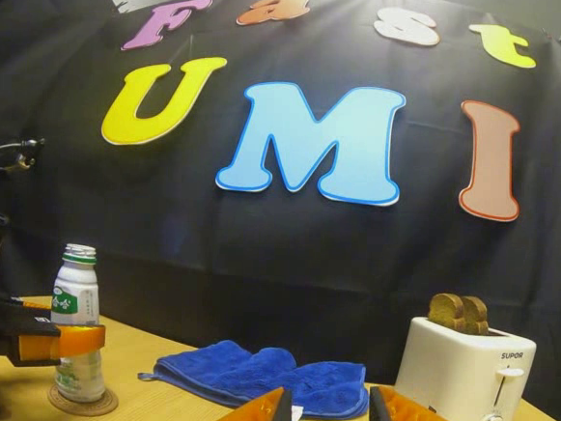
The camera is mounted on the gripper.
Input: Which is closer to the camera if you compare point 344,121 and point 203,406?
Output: point 203,406
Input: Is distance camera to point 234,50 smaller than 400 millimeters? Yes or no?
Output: no
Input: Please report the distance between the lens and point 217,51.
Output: about 773 millimeters
